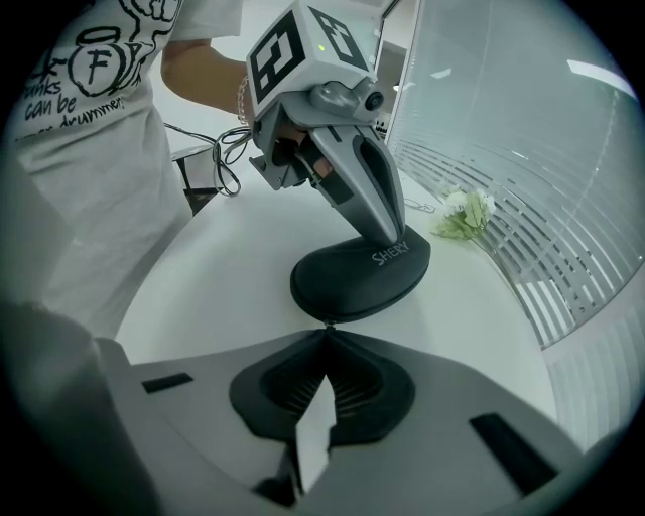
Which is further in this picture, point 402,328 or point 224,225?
point 224,225

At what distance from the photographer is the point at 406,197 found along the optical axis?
356mm

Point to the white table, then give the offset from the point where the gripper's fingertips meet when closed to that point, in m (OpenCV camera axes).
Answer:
(222, 271), offset (-0.102, -0.035, 0.038)

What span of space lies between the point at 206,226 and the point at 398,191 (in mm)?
248

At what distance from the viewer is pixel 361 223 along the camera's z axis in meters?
0.10

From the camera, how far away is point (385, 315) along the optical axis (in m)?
0.13

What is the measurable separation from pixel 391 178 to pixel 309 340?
0.14 metres

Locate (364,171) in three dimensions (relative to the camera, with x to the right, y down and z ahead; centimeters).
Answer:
(2.5, -5.3, 8.8)

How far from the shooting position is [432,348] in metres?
0.11

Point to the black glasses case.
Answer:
[358,278]

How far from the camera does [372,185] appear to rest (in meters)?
0.09

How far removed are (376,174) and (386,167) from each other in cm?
1.0

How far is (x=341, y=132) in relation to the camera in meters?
0.08

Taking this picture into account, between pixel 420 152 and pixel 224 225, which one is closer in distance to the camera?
pixel 224 225

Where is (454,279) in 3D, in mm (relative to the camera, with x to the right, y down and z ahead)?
(182, 35, 177)

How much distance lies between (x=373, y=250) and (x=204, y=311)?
0.511 ft

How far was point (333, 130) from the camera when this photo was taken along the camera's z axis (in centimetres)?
8.1

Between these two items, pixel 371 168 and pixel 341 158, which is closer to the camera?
pixel 341 158

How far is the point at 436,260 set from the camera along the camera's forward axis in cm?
20.0
